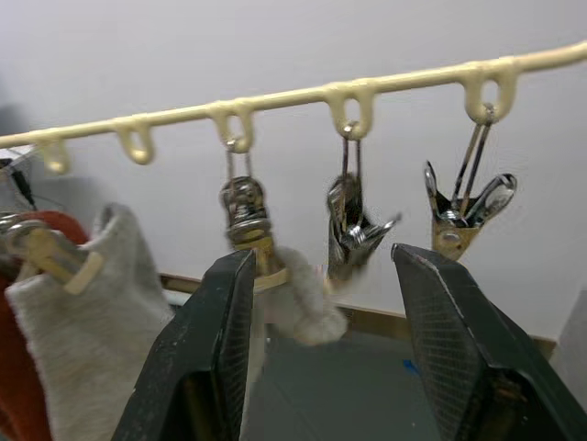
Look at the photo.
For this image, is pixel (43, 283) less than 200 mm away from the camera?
yes
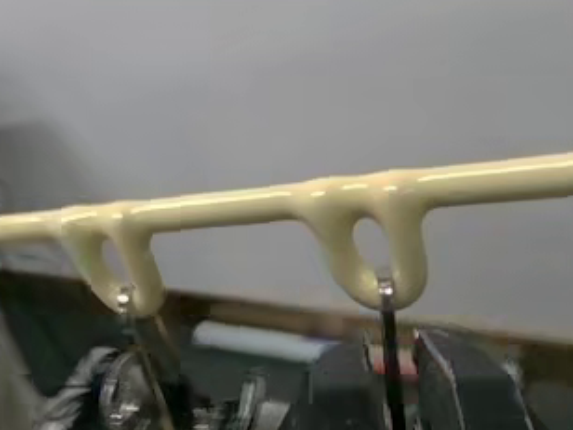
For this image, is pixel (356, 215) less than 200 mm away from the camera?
yes
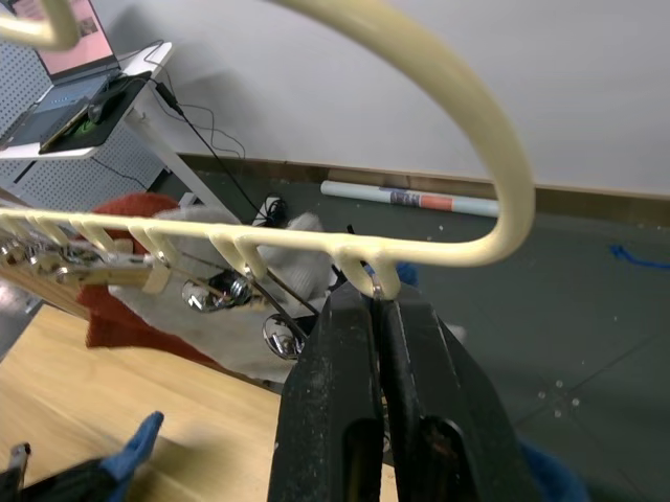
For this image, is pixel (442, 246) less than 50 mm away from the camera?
no
